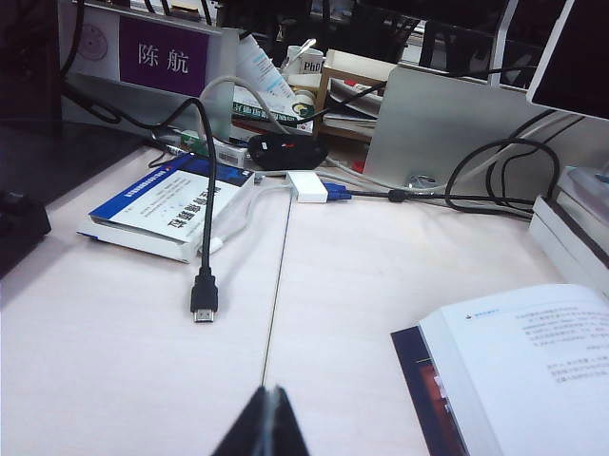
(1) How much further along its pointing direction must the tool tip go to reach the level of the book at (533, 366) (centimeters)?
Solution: Estimated 14 centimeters.
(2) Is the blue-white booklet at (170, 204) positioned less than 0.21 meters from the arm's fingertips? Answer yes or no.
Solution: No
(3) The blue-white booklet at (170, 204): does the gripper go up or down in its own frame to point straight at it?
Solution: It's down in the gripper's frame.
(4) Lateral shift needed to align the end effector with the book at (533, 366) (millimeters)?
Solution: Estimate: 154 millimeters to the right.
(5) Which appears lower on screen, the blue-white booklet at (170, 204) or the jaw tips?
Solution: The jaw tips are lower in the picture.
